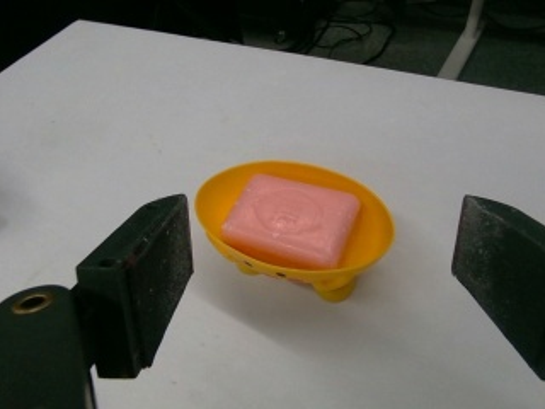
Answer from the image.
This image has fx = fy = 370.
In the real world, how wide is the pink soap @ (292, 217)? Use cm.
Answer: The pink soap @ (292, 217): about 7.1 centimetres.
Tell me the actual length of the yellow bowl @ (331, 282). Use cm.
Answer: Looks like 12.5 centimetres.
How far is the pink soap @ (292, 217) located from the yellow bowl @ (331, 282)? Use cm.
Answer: Somewhere around 4.4 centimetres.
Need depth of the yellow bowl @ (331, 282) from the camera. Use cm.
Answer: 20.7 centimetres from the camera.
